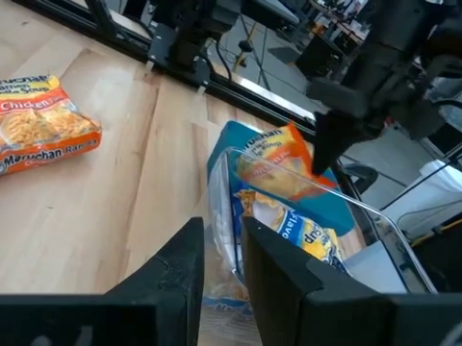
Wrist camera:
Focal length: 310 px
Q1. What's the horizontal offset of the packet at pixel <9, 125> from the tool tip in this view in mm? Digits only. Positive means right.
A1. -177

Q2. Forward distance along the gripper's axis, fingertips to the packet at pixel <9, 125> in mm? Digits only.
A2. 177

